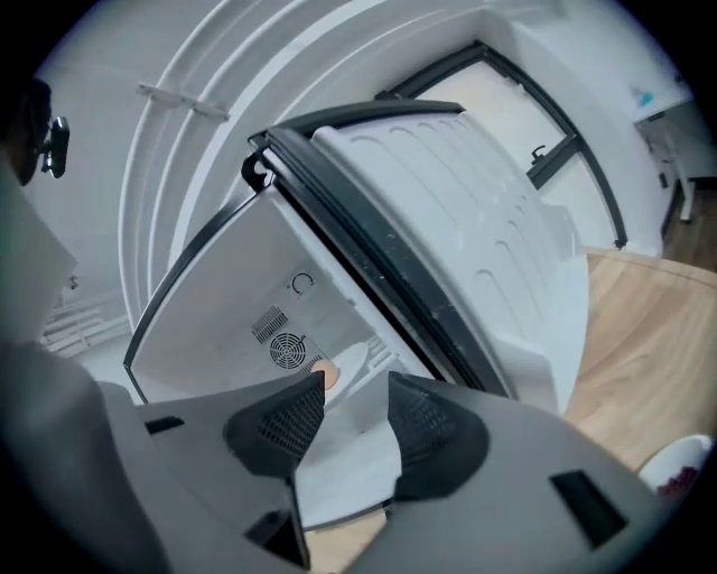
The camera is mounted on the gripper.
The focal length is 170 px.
Query: From this vantage point, how far off is the surface at (275, 250)?
A. 38.4 centimeters B. 10.6 centimeters C. 25.0 centimeters D. 16.3 centimeters
Result: C
Query: Between the surface at (453, 267) and the surface at (436, 167), what's closest to the camera?
A. the surface at (453, 267) B. the surface at (436, 167)
Result: A
Query: Find the distance between the surface at (383, 441) and the camera.
A. 26.4 centimeters B. 17.5 centimeters C. 39.7 centimeters
Result: A
Query: Based on this photo, what's the distance between the surface at (412, 205) and the surface at (383, 441)?
A. 39.0 centimeters B. 68.9 centimeters
Result: A
Query: Check whether the surface at (411, 288) lies at a greater depth than the surface at (412, 205).
A. No B. Yes
Result: A
